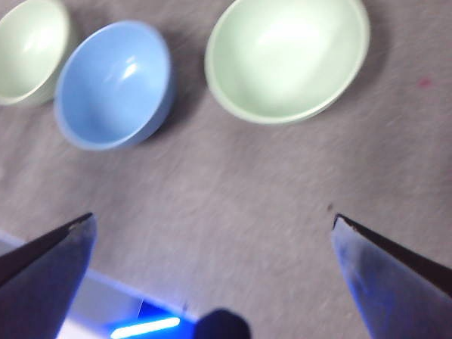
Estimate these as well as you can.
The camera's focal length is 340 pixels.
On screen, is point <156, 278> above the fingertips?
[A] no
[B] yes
A
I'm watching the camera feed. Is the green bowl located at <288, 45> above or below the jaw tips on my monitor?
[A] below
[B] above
B
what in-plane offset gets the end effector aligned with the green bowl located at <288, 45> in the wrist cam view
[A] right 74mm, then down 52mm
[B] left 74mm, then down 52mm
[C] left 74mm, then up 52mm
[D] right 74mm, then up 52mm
D
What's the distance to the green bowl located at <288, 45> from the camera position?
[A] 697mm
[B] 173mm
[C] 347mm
C
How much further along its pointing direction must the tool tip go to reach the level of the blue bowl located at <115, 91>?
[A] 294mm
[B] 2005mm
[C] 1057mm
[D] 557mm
A
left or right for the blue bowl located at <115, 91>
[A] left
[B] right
A
